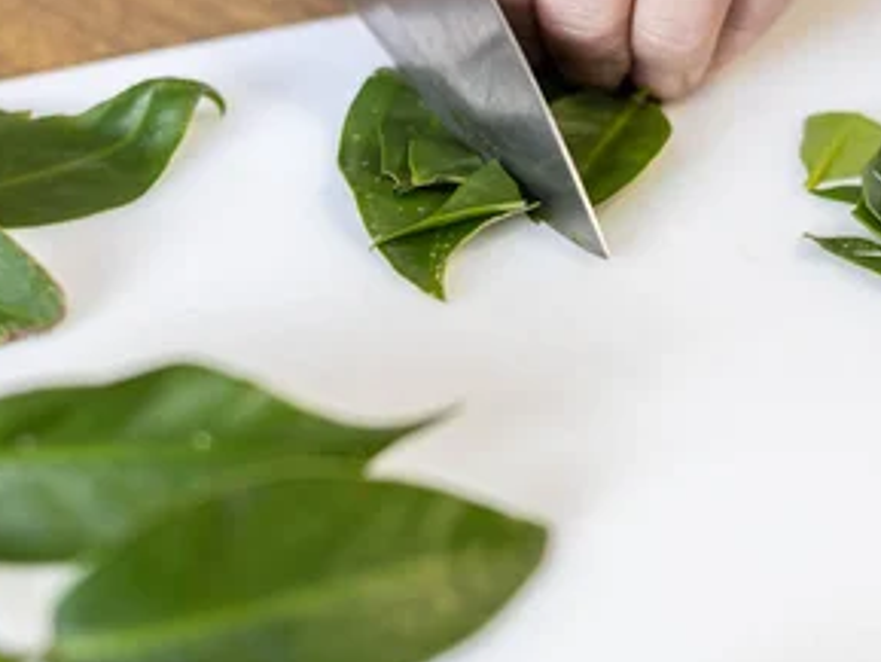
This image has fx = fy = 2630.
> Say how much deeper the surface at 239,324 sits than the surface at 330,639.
About 9.7cm
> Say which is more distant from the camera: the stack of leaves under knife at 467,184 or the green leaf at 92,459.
The stack of leaves under knife
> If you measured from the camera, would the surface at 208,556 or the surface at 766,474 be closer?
The surface at 208,556
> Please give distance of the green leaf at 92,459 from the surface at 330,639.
About 5.1cm
